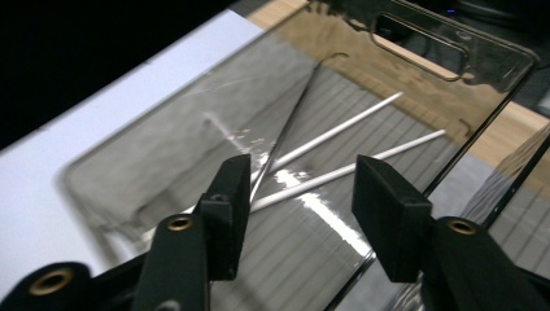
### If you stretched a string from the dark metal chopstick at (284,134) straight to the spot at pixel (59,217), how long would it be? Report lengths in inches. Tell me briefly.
Approximately 8.0 in.

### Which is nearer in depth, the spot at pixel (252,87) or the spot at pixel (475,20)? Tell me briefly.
The spot at pixel (252,87) is nearer.

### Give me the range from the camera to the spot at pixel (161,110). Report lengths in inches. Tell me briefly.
Looks like 7.3 in.

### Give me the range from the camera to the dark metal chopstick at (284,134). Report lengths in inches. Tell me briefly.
I'd estimate 9.8 in.

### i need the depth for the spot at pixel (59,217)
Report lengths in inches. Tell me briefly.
I'd say 9.2 in.

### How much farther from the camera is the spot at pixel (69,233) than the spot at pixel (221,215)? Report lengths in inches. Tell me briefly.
Something like 6.0 in.

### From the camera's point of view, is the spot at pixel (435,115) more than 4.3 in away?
Yep

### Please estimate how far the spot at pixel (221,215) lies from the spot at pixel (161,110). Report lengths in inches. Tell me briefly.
Close to 5.4 in.

